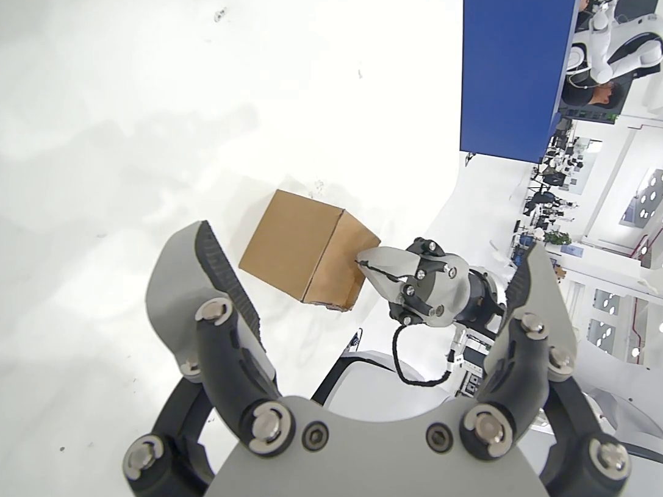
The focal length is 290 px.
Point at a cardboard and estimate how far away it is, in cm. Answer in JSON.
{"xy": [304, 245], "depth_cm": 23.6}
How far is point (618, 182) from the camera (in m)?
6.376
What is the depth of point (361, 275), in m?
0.278
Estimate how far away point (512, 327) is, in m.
0.084
